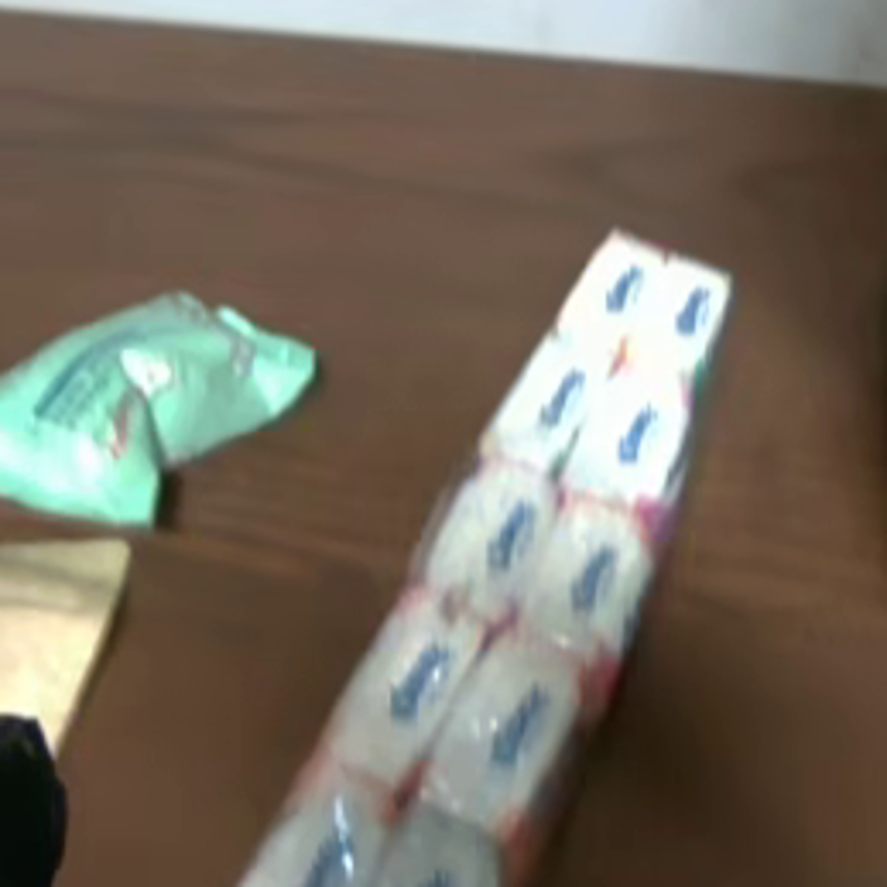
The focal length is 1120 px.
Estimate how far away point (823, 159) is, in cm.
57.8
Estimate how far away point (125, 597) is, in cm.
38.0
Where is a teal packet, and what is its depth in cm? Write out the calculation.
Location: (162, 378)
Edge pixels: (62, 340), (155, 491)
Span in the image = sqrt((155 - 62)^2 + (491 - 340)^2) = 177 px
Physical span ≈ 6.5 cm
Distance = focal length * physical span / span in the image = 1120 * 6.5 / 177 = 41.1 cm
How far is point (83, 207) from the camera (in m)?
0.518
